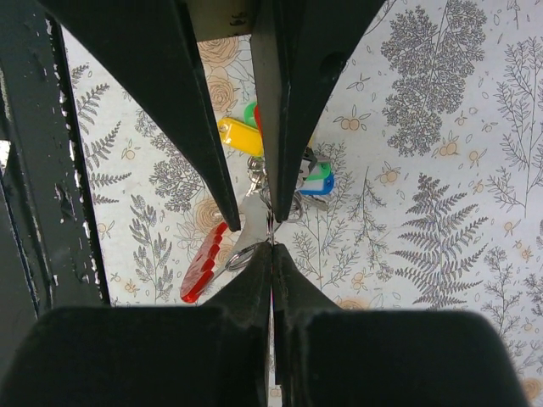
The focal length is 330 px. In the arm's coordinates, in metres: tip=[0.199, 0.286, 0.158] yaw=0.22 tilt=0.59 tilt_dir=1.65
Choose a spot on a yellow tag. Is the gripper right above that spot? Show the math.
Yellow tag: pixel (240, 136)
Going straight down, the gripper lands at: (259, 179)
Error right in the picture: about -0.015 m
Error up in the picture: about 0.038 m
Picture right, in the arm's axes = (cos(yaw), sin(yaw)) = (cos(0.22), sin(0.22)) = (0.976, 0.218)
Picture up, in the arm's axes = (-sin(yaw), cos(yaw)) = (-0.218, 0.976)
Move = error right * picture right + error up * picture up = -0.015 * (0.976, 0.218) + 0.038 * (-0.218, 0.976) = (-0.023, 0.034) m
Target = tip + move = (0.199, 0.286) + (-0.023, 0.034) = (0.176, 0.320) m
Length of the move = sqrt((-0.023)^2 + 0.034^2) = 0.041 m
Lined up (within 0.02 m)? 0.041 >= 0.02, so no
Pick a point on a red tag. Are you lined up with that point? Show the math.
Red tag: pixel (198, 275)
Going straight down, the gripper lands at: (259, 179)
Error right in the picture: about -0.040 m
Error up in the picture: about -0.032 m
Picture right, in the arm's axes = (cos(yaw), sin(yaw)) = (cos(0.22), sin(0.22)) = (0.976, 0.218)
Picture up, in the arm's axes = (-sin(yaw), cos(yaw)) = (-0.218, 0.976)
Move = error right * picture right + error up * picture up = -0.040 * (0.976, 0.218) + (-0.032) * (-0.218, 0.976) = (-0.032, -0.040) m
Target = tip + move = (0.199, 0.286) + (-0.032, -0.040) = (0.167, 0.246) m
Length of the move = sqrt((-0.032)^2 + (-0.040)^2) = 0.051 m
Lined up (within 0.02 m)? 0.051 >= 0.02, so no
